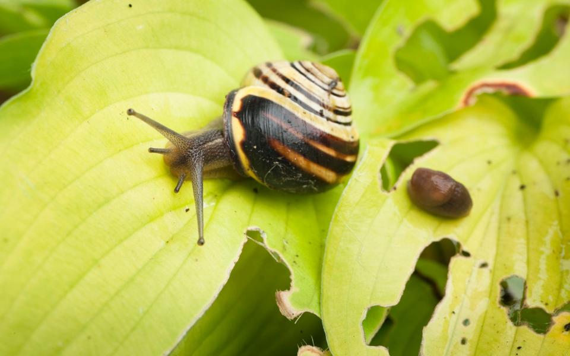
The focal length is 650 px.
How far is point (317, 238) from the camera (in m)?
0.108
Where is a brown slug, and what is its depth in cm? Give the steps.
Location: (439, 193)
Edges: (410, 179), (470, 209)
Apparent size = √((470 − 410)² + (209 − 179)²) = 67 px
True size ≈ 1.1 cm
Distance = focal length × true size ÷ apparent size = 650 × 1.1 ÷ 67 = 10.7 cm
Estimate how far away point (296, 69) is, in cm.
10.8
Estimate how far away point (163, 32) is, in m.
0.102
